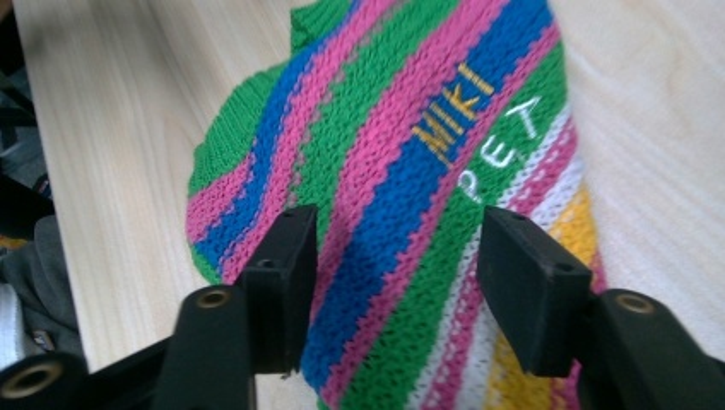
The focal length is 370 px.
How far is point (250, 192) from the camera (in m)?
0.129
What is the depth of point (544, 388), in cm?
8.7
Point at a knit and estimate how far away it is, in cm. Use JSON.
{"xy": [406, 128], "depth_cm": 12.9}
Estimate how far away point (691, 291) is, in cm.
10.8
